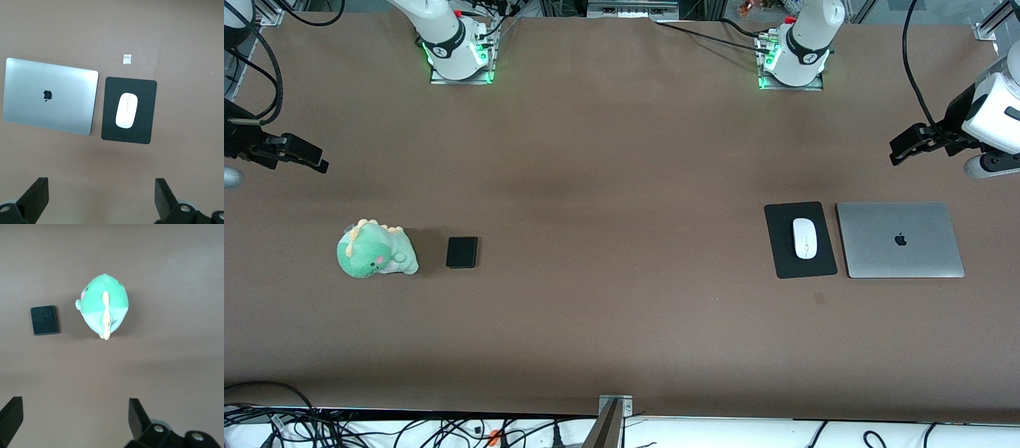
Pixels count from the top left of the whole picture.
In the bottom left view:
**by how far is the phone near column 44, row 320 above or below the gripper axis in the wrist cam image
I need it in centimetres. Count down as positive.**
-6.3

**Depth of the phone near column 44, row 320 from the viewer, in centimetres?**
53.9

**Sideways distance, fingertips to the phone near column 44, row 320, in centimetres? Count right as positive.**
-12.1

